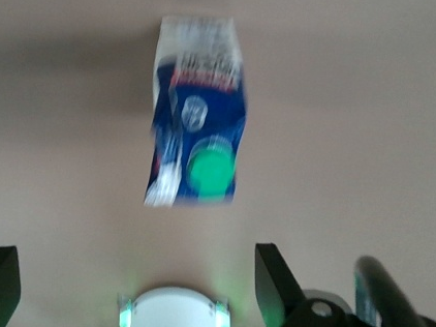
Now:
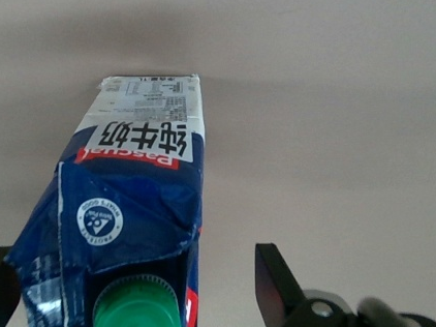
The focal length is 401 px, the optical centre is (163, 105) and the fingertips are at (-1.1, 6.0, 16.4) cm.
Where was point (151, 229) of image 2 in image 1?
[220, 120]
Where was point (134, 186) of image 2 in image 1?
[210, 96]
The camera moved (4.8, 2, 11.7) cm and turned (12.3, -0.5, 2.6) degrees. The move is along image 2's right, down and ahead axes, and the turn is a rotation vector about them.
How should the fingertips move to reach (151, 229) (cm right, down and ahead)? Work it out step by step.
Match in image 1: (220, 120)
Lens distortion: small
Corrected for the turn = (220, 120) rotated by (-12.3, 0.5, -2.6) degrees = (228, 206)
Shift in x = 228 - 151 = 77 px
Pixels from centre = 228 - 163 = 65 px
Depth = (focal length · move right - pixels from centre · move ahead) / shift = (401 · 4.8 - 65 · 11.7) / 77 = (1924.8 - 760.5) / 77 = 1164.3 / 77 = 15.1 cm
Right of the camera = (x - centre x) · depth / focal length = (151 - 163) · 15.1 / 401 = -0.5 cm
Down from the camera = (y - centre y) · depth / focal length = (229 - 105) · 15.1 / 401 = 4.7 cm
From the fingertips = (right, down, depth) - fingertips = (-0.5, 4.7, 15.1) - (-1.1, 6.0, 16.4) = (0.6, -1.3, -1.3) cm
Between the fingers? maybe
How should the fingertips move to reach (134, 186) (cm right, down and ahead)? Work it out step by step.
Match in image 1: (210, 96)
Lens distortion: small
Corrected for the turn = (210, 96) rotated by (-12.3, 0.5, -2.6) degrees = (216, 181)
Shift in x = 216 - 134 = 82 px
Pixels from centre = 216 - 163 = 53 px
Depth = (focal length · move right - pixels from centre · move ahead) / shift = (401 · 4.8 - 53 · 11.7) / 82 = (1924.8 - 620.1) / 82 = 1304.7 / 82 = 15.9 cm
Right of the camera = (x - centre x) · depth / focal length = (134 - 163) · 15.9 / 401 = -1.1 cm
Down from the camera = (y - centre y) · depth / focal length = (186 - 105) · 15.9 / 401 = 3.2 cm
From the fingertips = (right, down, depth) - fingertips = (-1.1, 3.2, 15.9) - (-1.1, 6.0, 16.4) = (0.0, -2.8, -0.5) cm
Between the fingers? no
